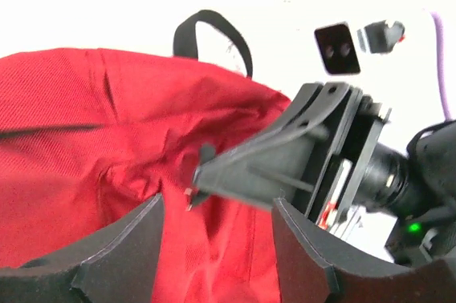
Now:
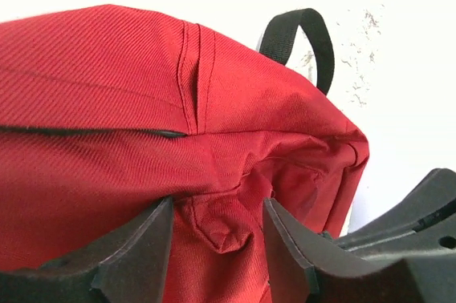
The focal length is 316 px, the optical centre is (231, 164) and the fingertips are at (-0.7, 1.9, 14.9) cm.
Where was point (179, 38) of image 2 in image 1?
[85, 60]
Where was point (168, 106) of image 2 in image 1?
[88, 107]
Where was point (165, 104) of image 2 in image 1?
[84, 107]
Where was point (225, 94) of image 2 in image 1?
[138, 91]
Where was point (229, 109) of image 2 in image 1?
[145, 101]
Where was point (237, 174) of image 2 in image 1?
[158, 146]
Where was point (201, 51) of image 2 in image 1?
[107, 66]
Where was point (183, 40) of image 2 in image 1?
[89, 61]
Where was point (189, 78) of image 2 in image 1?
[102, 86]
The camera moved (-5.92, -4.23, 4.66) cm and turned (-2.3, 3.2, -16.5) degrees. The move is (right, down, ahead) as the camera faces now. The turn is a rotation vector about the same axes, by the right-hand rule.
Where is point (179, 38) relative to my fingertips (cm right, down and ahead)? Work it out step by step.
In image 1: (85, 60)
Lens distortion: small
Without the rotation = (85, 60) rotated by (2.3, -3.2, 16.5) degrees = (100, 1)
Parallax in x = 100 − 179 = -79 px
Pixels from centre = 100 − 231 = -131 px
Depth = (focal length × move right − pixels from centre × move ahead) / parallax = (316 × (-5.92) − (-131) × 4.66) / (-79) = (-1870.72 − (-610.46)) / (-79) = -1260.26 / (-79) = 16.0 cm
Right of the camera = (x − centre x) × depth / focal length = (179 − 231) × 16.0 / 316 = -2.6 cm
Down from the camera = (y − centre y) × depth / focal length = (38 − 164) × 16.0 / 316 = -6.4 cm
Offset = (right, down, depth) − fingertips = (-2.6, -6.4, 16.0) − (-0.7, 1.9, 14.9) = (-1.9, -8.3, 1.1) cm
Is that point where the fingertips would close? no
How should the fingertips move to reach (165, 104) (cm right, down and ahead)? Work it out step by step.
In image 1: (84, 107)
Lens distortion: small
Without the rotation = (84, 107) rotated by (2.3, -3.2, 16.5) degrees = (86, 49)
Parallax in x = 86 − 165 = -79 px
Pixels from centre = 86 − 231 = -145 px
Depth = (focal length × move right − pixels from centre × move ahead) / parallax = (316 × (-5.92) − (-145) × 4.66) / (-79) = (-1870.72 − (-675.7)) / (-79) = -1195.02 / (-79) = 15.1 cm
Right of the camera = (x − centre x) × depth / focal length = (165 − 231) × 15.1 / 316 = -3.2 cm
Down from the camera = (y − centre y) × depth / focal length = (104 − 164) × 15.1 / 316 = -2.9 cm
Offset = (right, down, depth) − fingertips = (-3.2, -2.9, 15.1) − (-0.7, 1.9, 14.9) = (-2.5, -4.8, 0.2) cm
Is that point where the fingertips would close? no
